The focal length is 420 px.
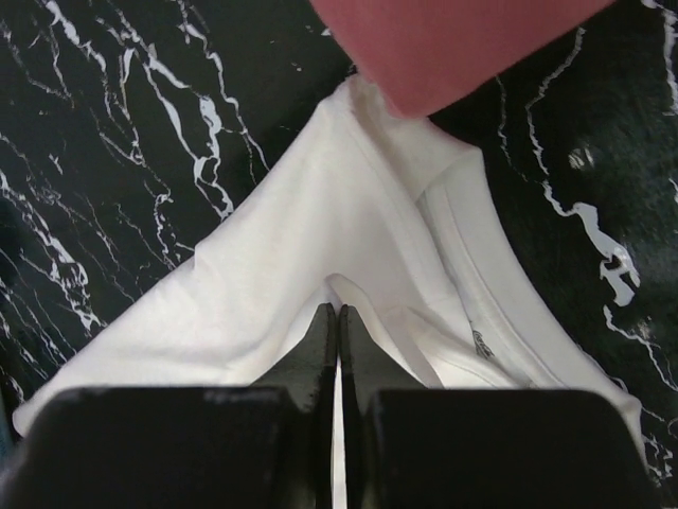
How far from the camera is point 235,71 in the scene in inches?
8.64

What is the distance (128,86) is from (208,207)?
0.087 meters

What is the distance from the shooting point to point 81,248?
0.342m

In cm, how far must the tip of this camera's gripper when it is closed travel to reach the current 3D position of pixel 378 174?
7.7

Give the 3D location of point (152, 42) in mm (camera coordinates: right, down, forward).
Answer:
(-109, -123, 234)

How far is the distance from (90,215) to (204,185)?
12.5 cm

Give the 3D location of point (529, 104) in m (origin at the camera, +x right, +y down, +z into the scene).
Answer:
(0.077, -0.064, 0.171)

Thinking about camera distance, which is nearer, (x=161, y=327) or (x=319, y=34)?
(x=319, y=34)

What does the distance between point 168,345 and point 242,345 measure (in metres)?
0.081

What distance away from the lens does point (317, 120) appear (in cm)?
20.3

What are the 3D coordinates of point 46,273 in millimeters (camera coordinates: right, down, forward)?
(-276, 13, 381)

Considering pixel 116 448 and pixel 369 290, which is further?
pixel 369 290

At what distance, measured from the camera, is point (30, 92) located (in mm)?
292

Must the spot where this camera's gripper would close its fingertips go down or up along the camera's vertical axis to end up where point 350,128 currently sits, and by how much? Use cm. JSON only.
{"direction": "up", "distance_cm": 7.9}

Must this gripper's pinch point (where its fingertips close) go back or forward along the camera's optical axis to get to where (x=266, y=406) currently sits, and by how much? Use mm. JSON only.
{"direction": "back", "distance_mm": 115}

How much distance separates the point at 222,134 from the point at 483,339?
185 mm

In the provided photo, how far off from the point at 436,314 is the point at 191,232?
171mm

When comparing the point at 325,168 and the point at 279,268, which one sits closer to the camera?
the point at 325,168

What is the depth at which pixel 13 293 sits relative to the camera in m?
0.423

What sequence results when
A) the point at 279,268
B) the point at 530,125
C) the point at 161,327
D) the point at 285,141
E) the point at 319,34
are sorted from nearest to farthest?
the point at 530,125 < the point at 319,34 < the point at 285,141 < the point at 279,268 < the point at 161,327

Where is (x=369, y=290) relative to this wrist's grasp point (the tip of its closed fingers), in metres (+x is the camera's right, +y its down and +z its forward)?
(0.016, -0.002, 0.081)

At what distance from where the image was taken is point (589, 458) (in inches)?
1.20

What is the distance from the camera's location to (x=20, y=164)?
33.1 cm

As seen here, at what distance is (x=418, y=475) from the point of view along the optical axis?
3.0cm

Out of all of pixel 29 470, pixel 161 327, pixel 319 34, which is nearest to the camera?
pixel 29 470

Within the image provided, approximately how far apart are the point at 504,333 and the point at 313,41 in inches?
6.82

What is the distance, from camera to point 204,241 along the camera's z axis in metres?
0.258
